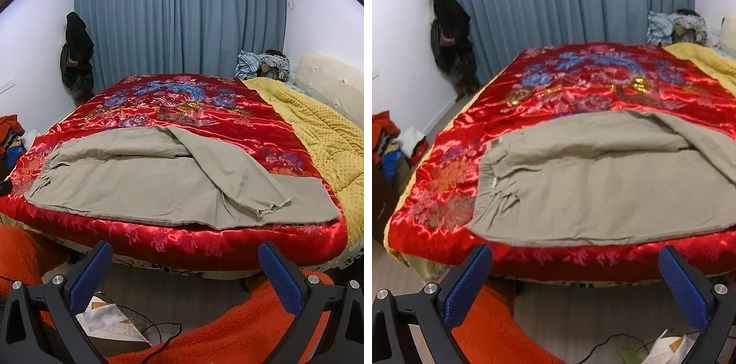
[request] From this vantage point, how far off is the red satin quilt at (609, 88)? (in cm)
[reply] 64.1 centimetres
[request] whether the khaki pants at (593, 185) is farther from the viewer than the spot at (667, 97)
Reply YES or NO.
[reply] NO
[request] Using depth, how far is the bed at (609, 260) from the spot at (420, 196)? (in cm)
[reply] 52.3 centimetres
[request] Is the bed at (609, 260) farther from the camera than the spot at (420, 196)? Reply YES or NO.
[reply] NO
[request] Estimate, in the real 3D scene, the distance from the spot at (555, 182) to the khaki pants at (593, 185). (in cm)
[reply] 7.4 centimetres
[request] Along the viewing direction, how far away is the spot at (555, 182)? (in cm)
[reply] 39.0 centimetres
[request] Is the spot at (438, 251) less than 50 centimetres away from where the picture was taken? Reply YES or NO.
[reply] YES
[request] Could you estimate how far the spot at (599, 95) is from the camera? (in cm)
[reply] 63.5 centimetres
